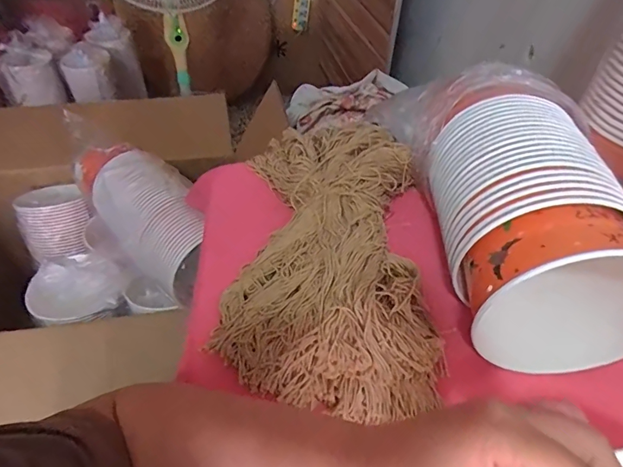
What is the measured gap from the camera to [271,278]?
445mm

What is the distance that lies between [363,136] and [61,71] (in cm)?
147.2

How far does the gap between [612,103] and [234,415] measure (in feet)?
1.567

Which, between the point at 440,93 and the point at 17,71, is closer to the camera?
the point at 440,93

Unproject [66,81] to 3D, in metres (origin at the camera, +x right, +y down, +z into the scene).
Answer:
(-0.969, -0.602, 1.714)

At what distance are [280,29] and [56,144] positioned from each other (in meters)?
1.594

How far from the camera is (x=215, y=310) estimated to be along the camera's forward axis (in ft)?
1.452

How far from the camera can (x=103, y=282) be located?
0.842 meters

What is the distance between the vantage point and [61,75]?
165.5 centimetres

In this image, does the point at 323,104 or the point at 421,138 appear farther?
the point at 323,104

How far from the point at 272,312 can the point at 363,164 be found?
214mm

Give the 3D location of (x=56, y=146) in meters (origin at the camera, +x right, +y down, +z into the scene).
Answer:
(-0.600, -0.204, 1.021)

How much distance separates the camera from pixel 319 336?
0.387 meters

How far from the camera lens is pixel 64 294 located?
0.829m

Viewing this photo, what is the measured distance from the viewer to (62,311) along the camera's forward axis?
844 mm

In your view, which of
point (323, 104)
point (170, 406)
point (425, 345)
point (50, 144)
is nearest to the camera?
point (170, 406)

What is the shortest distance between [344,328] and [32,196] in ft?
3.391

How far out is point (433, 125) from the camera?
20.60 inches

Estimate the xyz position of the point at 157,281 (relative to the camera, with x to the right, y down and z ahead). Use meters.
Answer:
(-0.303, 0.095, 0.855)

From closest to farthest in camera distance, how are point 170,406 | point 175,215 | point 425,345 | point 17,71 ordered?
point 170,406, point 425,345, point 175,215, point 17,71

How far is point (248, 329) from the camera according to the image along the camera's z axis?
15.87 inches

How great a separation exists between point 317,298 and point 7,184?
1.000 m

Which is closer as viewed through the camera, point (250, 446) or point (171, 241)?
point (250, 446)
